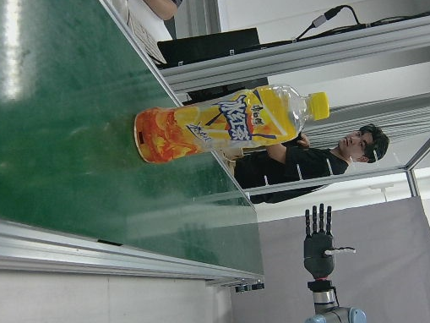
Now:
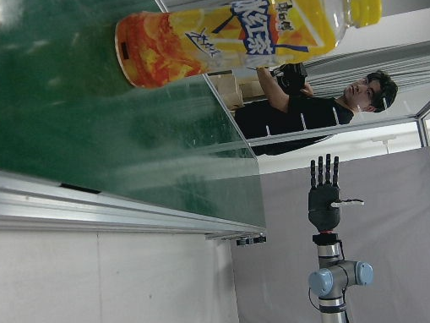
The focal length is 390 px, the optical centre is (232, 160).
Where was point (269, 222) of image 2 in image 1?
[267, 269]
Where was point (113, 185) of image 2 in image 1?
[130, 239]
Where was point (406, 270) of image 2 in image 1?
[402, 317]
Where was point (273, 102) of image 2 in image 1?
[271, 153]
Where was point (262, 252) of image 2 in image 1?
[260, 299]
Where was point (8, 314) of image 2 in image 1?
out of view
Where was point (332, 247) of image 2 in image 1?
[327, 293]
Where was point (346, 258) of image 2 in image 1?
[341, 305]
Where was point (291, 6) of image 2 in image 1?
[262, 107]
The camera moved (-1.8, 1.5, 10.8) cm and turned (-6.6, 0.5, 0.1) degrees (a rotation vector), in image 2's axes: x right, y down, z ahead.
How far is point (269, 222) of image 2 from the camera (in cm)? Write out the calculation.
In image 1: (267, 269)
Lens distortion: small
Without the rotation = (267, 269) rotated by (6.6, -0.5, -0.1) degrees = (263, 222)
Disparity in x = 263 - 269 = -6 px, too small to triangulate
Depth by eye ~ 174.8 cm
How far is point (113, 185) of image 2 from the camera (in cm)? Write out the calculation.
In image 1: (130, 239)
Lens distortion: small
Without the rotation = (130, 239) rotated by (6.6, -0.5, -0.1) degrees = (128, 193)
Disparity in x = 128 - 113 = 15 px
Pixels from centre = 128 - 232 = -104 px
Depth = (focal length * move right - pixels from centre * move ahead) / disparity = (390 * (-1.8) - (-104) * 10.8) / 15 = (-702 - (-1123.2)) / 15 = 421.2 / 15 = 28.1 cm
